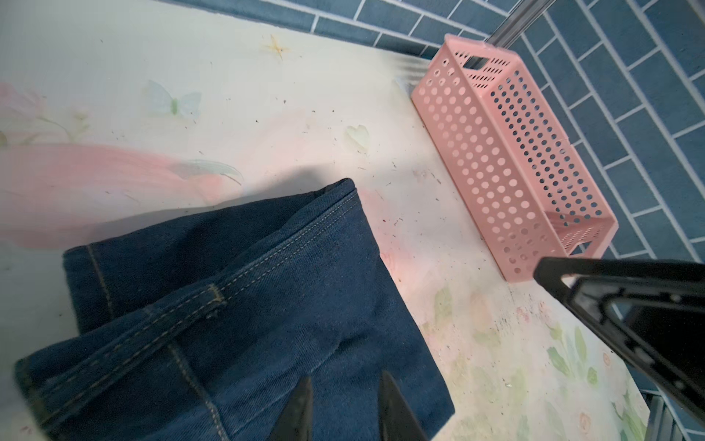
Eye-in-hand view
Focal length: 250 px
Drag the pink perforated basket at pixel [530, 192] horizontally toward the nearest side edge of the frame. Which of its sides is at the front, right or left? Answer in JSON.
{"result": "right"}
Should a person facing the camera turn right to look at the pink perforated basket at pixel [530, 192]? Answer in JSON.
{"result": "no"}
